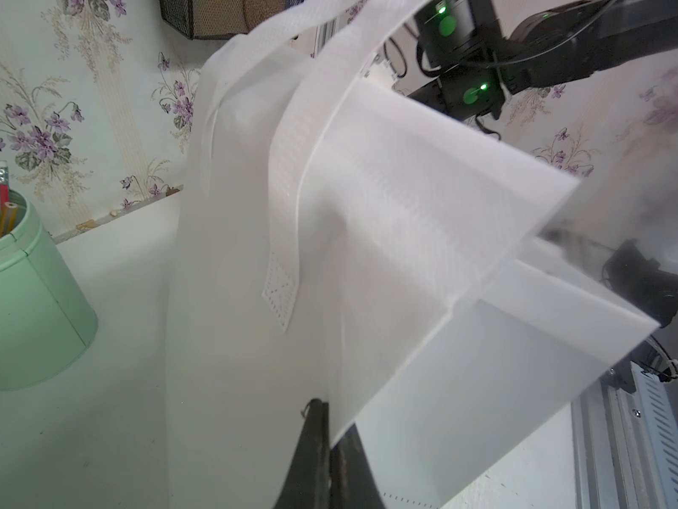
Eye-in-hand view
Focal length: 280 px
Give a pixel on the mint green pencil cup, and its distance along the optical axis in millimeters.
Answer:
4,299, 221 millimetres
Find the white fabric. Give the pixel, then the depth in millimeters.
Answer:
370,221, 76 millimetres
